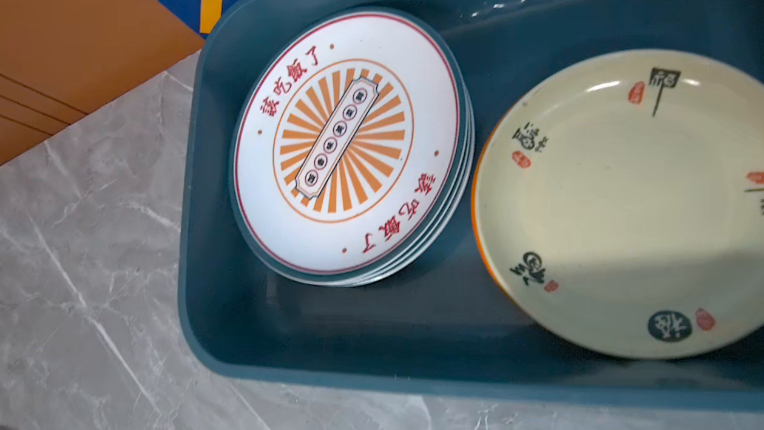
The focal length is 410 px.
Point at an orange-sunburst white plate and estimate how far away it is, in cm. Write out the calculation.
Position in the image: (354, 133)
Edges: (342, 285), (362, 9)
Apparent size = √((362 - 342)² + (285 - 9)²) = 277 px
Real size ≈ 17.6 cm
Distance from the camera = focal length · real size / apparent size = 410 · 17.6 / 277 = 26.1 cm
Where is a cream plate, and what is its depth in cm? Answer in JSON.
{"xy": [653, 201], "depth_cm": 22.0}
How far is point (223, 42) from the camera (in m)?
0.309
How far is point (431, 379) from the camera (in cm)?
19.3
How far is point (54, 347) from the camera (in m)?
0.431
